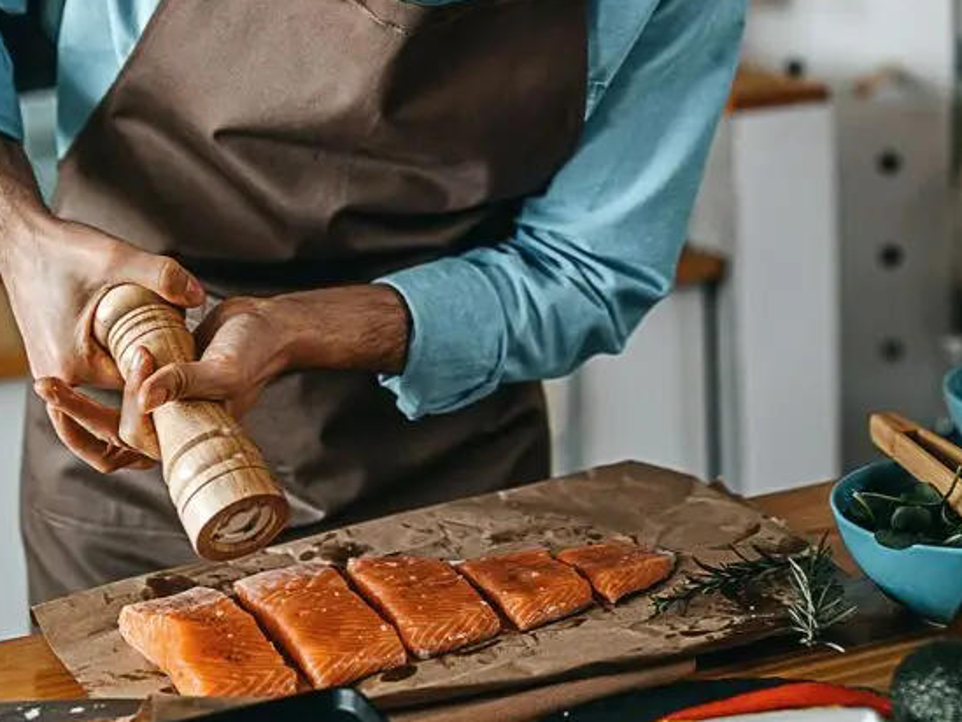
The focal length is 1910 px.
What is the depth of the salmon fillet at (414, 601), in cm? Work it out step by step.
Edges: (345, 567), (503, 627)
Real span ≈ 11.0 cm
Span in pixels = √((503 - 345)² + (627 - 567)²) = 169 px
Distance = focal length × real span / span in pixels = 1910 × 11.0 / 169 = 124.3 cm
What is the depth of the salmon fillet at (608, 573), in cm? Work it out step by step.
Edges: (574, 570), (674, 557)
Real span ≈ 6.9 cm
Span in pixels = √((674 - 574)² + (570 - 557)²) = 101 px
Distance = focal length × real span / span in pixels = 1910 × 6.9 / 101 = 130.5 cm
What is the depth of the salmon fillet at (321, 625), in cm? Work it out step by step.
Edges: (234, 583), (407, 663)
Real span ≈ 12.1 cm
Span in pixels = √((407 - 234)² + (663 - 583)²) = 191 px
Distance = focal length × real span / span in pixels = 1910 × 12.1 / 191 = 121.0 cm
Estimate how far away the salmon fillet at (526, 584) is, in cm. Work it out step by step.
Edges: (468, 580), (587, 580)
Real span ≈ 8.0 cm
Span in pixels = 587 - 468 = 119 px
Distance = focal length × real span / span in pixels = 1910 × 8.0 / 119 = 128.4 cm
